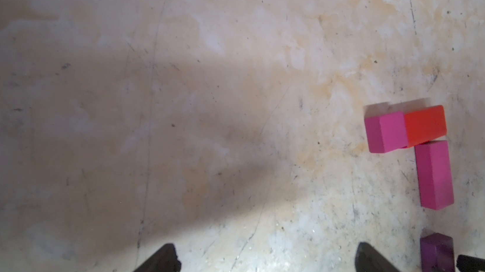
gripper to the magenta square seen at (388,132) move?? left right up down fwd back
No need to be exact.
Answer: 105 mm to the right, 20 mm up, 89 mm forward.
if the hand moves 200 mm straight ahead, does it still fall short of the red-orange block seen at (425,126)
Write 1 for yes and 0 for no.
Answer: 0
If the gripper were to line up with the red-orange block seen at (425,126), would it shift left or right?
Answer: Right.
